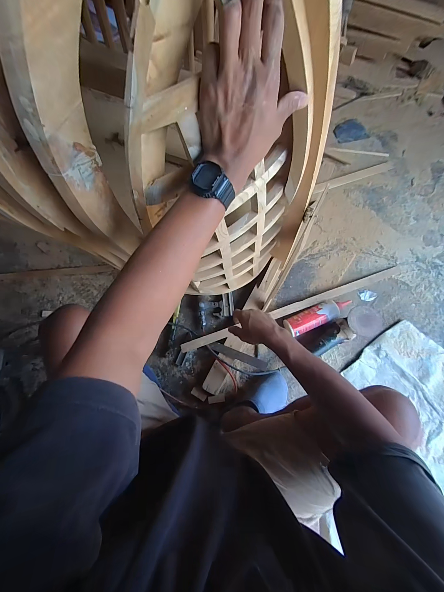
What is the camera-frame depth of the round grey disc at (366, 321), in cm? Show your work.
Edge pixels: (347, 321), (382, 321)
True span across the line of sight ≈ 10.8 cm
Span in pixels = 382 - 347 = 35 px
Focal length ≈ 230 px
Depth = focal length · true span / span in pixels = 230 · 10.8 / 35 = 71.0 cm
